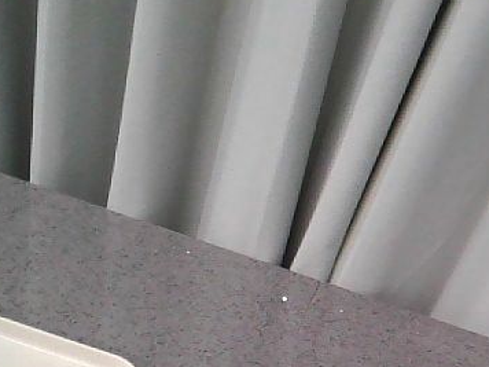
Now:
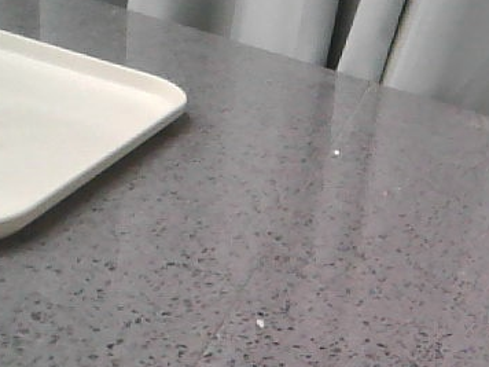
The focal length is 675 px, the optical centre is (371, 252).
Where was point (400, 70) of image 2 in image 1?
[346, 271]
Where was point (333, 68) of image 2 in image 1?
[287, 267]
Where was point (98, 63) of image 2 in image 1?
[73, 344]
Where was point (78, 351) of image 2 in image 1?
out of view
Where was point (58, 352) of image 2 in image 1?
out of view
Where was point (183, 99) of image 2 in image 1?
out of view
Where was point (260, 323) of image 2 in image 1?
out of view
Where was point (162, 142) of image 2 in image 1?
out of view
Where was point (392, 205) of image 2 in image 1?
out of view
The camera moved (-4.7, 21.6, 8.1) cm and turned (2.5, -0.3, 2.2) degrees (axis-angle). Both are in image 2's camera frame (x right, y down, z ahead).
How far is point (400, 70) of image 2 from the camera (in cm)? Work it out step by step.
In image 1: (346, 271)
Lens distortion: small
Corrected for the turn = (346, 271) rotated by (-2.5, 0.3, -2.2) degrees = (351, 301)
Shift in y = 301 - 70 = 231 px
Pixels from centre = 301 - 252 = 49 px
Depth = (focal length * move down - pixels from centre * move ahead) / shift = (675 * 21.6 - 49 * 8.1) / 231 = (14580 - 396.9) / 231 = 14183.1 / 231 = 61.4 cm
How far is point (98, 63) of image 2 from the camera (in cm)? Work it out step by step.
In image 1: (73, 344)
Lens distortion: small
Corrected for the turn = (73, 344) rotated by (-2.5, 0.3, -2.2) degrees = (79, 385)
Shift in y = 385 - 63 = 322 px
Pixels from centre = 385 - 252 = 133 px
Depth = (focal length * move down - pixels from centre * move ahead) / shift = (675 * 21.6 - 133 * 8.1) / 322 = (14580 - 1077.3) / 322 = 13502.7 / 322 = 41.9 cm
